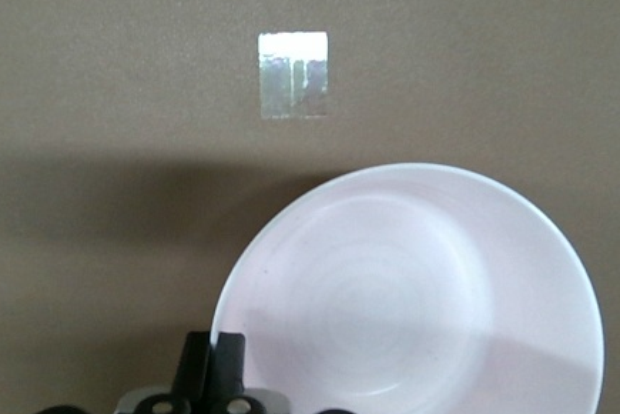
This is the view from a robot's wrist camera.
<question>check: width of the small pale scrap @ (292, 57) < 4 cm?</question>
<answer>yes</answer>
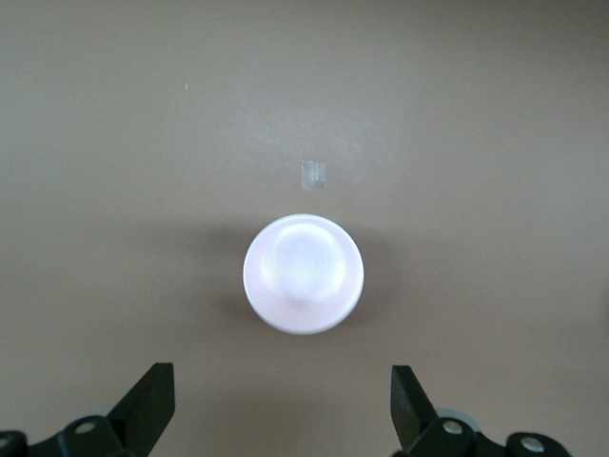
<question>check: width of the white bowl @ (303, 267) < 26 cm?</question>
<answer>yes</answer>
